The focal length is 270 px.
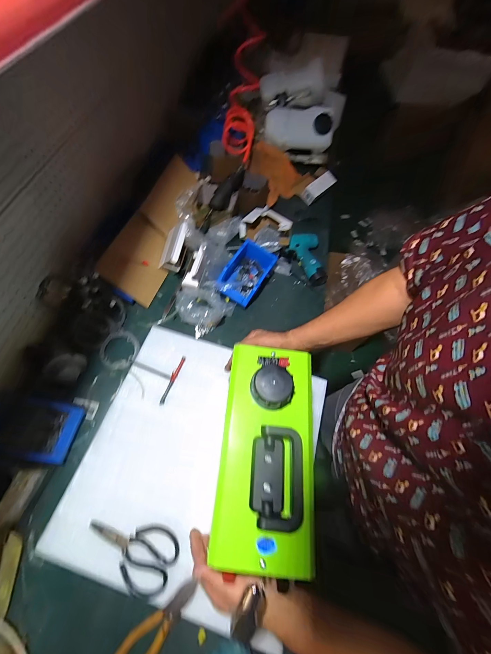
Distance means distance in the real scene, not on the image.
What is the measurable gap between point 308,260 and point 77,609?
97.4 cm

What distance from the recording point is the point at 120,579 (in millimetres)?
520

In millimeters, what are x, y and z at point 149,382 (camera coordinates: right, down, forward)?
(-250, 140, 691)

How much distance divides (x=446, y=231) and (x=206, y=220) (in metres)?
0.695

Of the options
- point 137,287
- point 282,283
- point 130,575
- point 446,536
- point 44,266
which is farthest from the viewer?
point 282,283

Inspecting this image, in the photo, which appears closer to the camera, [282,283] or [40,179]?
[40,179]

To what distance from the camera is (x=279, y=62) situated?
1360 millimetres

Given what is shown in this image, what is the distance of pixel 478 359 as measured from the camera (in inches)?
8.11

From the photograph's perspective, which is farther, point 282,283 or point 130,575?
point 282,283

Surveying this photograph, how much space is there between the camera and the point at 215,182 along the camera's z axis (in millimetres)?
991

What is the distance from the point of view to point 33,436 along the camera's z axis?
0.612m

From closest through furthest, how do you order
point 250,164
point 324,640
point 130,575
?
point 324,640 < point 130,575 < point 250,164

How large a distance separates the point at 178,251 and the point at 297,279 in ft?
1.260

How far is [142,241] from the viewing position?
791 millimetres

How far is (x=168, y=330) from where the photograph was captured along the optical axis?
76.2 cm

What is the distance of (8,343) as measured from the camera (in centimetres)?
58.5

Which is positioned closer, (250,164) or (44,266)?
(44,266)

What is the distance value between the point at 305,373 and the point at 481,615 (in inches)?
11.76

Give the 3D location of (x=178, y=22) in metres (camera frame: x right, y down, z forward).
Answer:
(-0.224, -1.016, 0.860)

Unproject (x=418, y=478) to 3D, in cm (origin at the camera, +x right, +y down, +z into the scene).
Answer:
(16.3, 14.2, 26.3)

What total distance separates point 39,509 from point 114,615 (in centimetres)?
25.4

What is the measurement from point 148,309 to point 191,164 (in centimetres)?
68.4

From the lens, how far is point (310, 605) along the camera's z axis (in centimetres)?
36.1
